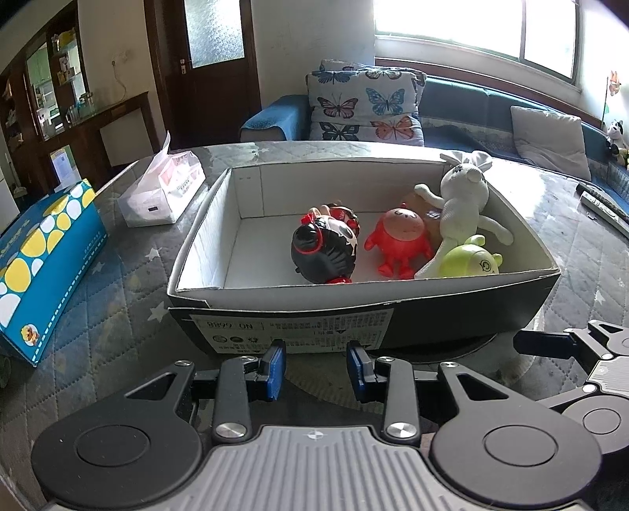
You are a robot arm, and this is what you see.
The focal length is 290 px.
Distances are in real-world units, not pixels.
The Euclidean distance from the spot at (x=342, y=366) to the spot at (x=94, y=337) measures 23.6 centimeters.
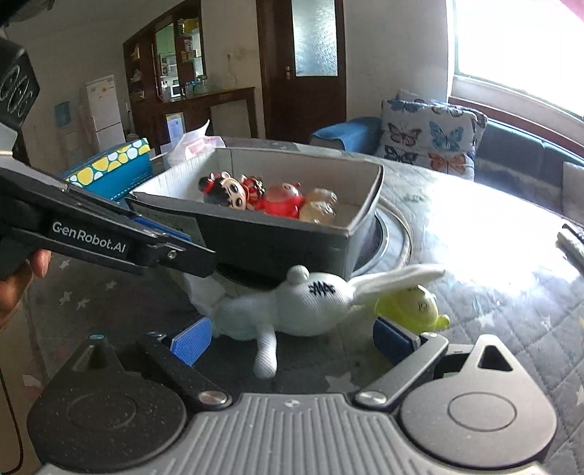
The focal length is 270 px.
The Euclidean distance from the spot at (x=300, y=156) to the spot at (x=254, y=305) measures 25.9 centimeters.
